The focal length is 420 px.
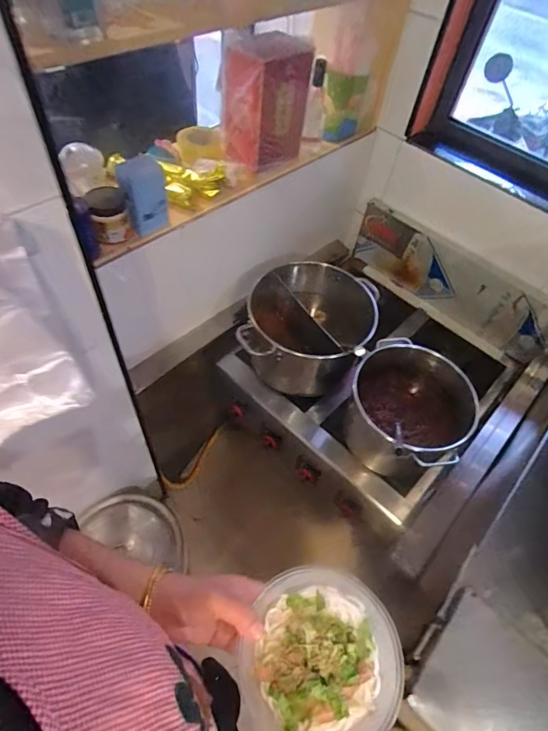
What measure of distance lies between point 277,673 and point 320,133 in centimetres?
119.2

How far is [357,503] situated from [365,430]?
21.5cm

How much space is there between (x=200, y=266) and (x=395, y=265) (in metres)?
0.672

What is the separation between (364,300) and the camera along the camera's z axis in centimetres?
117.6

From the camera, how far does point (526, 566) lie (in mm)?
700

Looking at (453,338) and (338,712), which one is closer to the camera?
(338,712)

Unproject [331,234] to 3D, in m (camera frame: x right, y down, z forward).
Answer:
(0.201, -0.461, 1.485)

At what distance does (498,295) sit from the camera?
1289 millimetres

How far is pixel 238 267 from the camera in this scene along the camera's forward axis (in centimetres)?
153.5

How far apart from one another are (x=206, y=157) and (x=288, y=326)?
1.603 feet

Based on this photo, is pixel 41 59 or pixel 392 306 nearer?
pixel 41 59

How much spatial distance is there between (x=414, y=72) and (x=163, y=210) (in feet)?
2.532

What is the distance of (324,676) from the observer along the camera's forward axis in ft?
1.220

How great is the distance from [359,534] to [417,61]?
4.123 ft

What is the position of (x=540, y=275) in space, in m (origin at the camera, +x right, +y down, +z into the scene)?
(0.745, -0.253, 1.180)

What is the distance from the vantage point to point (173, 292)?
4.788 feet

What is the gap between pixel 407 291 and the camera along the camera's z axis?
1.486m

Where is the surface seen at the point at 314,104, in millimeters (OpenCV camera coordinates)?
(104, -664, 1074)

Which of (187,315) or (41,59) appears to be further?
(187,315)

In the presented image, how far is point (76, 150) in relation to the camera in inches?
30.84

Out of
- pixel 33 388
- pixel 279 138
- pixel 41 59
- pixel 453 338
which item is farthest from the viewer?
pixel 453 338

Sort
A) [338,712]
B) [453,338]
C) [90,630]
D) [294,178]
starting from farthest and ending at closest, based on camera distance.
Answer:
[453,338]
[294,178]
[338,712]
[90,630]

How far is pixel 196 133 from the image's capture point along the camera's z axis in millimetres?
1048
